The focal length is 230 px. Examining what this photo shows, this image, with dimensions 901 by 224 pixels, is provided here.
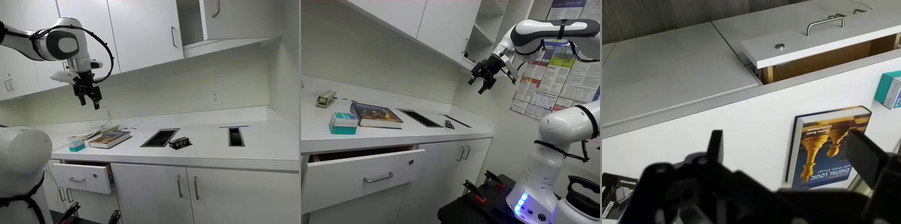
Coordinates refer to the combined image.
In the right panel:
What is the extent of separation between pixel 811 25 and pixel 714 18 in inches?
29.69

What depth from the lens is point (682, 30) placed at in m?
1.056

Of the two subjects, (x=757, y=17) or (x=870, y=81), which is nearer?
(x=870, y=81)

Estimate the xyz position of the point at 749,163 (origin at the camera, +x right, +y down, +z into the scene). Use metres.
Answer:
(-0.006, 0.134, 0.592)

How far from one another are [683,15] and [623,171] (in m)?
0.908

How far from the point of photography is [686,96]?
1.717 feet

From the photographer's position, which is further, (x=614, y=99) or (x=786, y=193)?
(x=614, y=99)

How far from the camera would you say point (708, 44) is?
0.826 m

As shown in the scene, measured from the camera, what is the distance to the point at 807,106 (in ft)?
1.824

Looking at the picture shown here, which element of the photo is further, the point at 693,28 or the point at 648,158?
the point at 693,28

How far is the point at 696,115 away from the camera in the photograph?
0.473m

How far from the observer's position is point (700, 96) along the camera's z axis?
519 mm

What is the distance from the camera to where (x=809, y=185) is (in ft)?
2.176

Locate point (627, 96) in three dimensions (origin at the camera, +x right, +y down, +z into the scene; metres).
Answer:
(-0.309, -0.038, 0.556)

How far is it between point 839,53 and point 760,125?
0.956 ft

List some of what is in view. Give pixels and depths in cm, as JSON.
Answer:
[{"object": "drawer", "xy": [795, 51], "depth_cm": 53.1}, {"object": "black Bostitch package", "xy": [614, 195], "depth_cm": 51.6}, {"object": "thick book", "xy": [823, 149], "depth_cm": 59.4}, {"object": "silver bar handle", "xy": [824, 21], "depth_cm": 60.0}]

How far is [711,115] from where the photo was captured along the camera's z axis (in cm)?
48.4

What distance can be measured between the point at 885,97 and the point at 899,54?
11.1 centimetres
